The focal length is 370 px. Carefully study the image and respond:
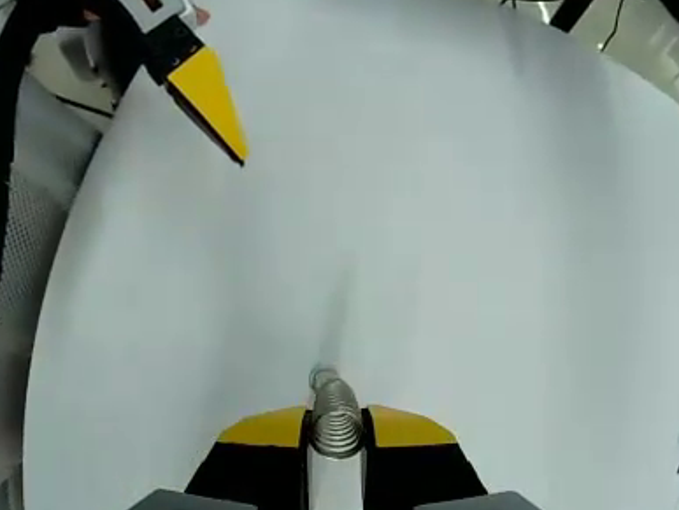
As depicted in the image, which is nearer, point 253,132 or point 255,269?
point 255,269

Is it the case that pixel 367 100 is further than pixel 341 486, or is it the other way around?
pixel 367 100

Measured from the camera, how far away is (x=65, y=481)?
0.525 ft

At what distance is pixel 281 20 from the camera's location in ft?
0.918

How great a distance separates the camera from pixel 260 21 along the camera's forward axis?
0.907ft

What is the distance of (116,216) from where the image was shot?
215mm

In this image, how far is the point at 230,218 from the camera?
224 millimetres

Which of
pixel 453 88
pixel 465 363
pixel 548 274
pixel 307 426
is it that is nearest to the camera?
pixel 307 426

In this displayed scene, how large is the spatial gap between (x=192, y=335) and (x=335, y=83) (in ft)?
0.680

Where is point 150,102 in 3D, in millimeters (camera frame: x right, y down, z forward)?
(-144, -117, 242)

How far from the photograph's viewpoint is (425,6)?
310mm

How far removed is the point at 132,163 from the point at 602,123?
0.436m

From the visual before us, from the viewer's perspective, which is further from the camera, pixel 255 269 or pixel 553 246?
pixel 553 246

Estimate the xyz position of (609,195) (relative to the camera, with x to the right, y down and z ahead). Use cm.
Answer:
(25.0, -5.4, 27.5)

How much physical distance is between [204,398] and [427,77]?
287 mm

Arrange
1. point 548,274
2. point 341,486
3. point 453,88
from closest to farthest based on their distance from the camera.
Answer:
point 341,486, point 548,274, point 453,88

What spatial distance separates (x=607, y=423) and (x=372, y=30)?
0.387 m

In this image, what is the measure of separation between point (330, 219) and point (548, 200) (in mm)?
175

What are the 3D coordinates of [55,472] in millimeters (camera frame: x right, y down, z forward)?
(-186, 147, 160)

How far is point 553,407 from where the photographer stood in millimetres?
215

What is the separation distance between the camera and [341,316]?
0.216m

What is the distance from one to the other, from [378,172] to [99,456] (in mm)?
263

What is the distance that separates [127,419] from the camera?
181 mm
